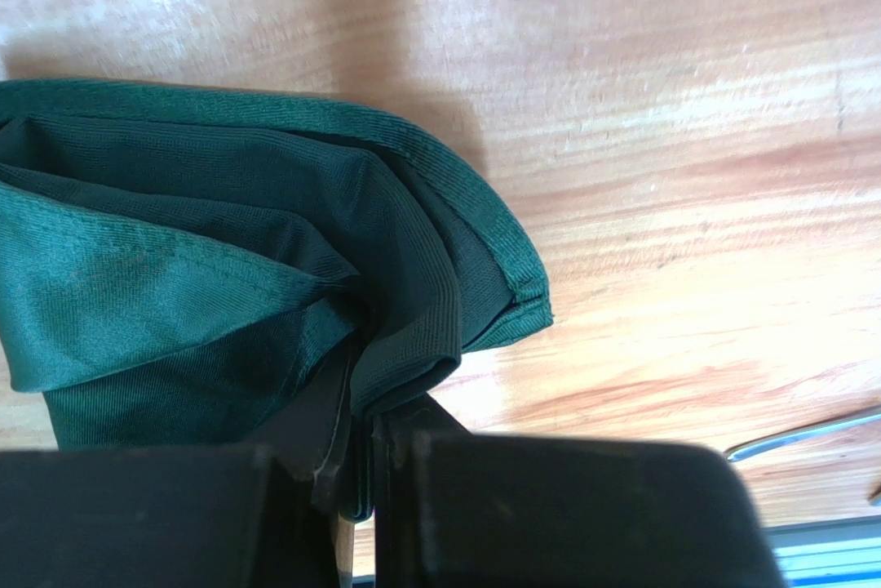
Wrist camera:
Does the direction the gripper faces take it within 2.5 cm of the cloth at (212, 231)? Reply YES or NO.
NO.

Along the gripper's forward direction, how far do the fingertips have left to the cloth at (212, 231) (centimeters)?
1.2 cm.

